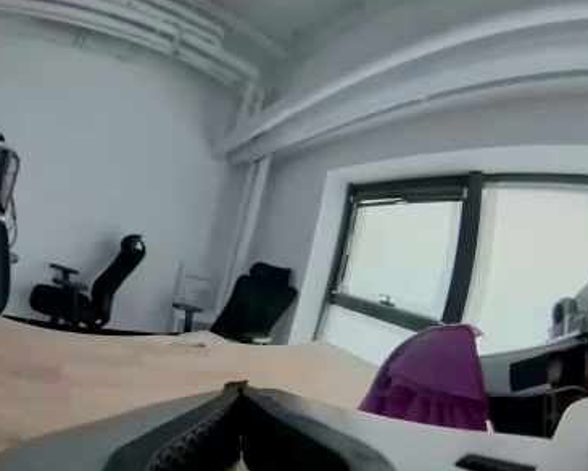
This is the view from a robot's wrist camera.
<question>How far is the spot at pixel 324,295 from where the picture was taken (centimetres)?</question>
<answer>Roughly 182 centimeters.</answer>
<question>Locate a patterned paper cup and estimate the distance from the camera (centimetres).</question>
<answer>I don't see any patterned paper cup in this image.</answer>
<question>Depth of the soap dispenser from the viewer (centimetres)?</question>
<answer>I don't see the soap dispenser anywhere in the frame.</answer>
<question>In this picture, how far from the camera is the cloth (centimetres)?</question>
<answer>It's 15 centimeters away.</answer>
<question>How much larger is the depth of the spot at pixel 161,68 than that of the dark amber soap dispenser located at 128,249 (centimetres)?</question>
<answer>I can't find the dark amber soap dispenser in this picture.</answer>
